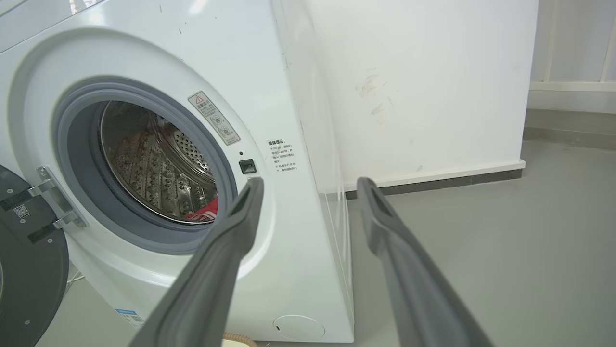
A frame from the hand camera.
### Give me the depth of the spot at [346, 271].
57.0 centimeters.

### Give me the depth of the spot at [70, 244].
48.9 centimeters.

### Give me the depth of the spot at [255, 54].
27.0 centimeters.

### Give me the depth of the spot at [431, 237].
76.7 centimeters.

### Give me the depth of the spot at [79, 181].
43.5 centimeters.

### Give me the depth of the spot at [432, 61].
78.0 centimeters.

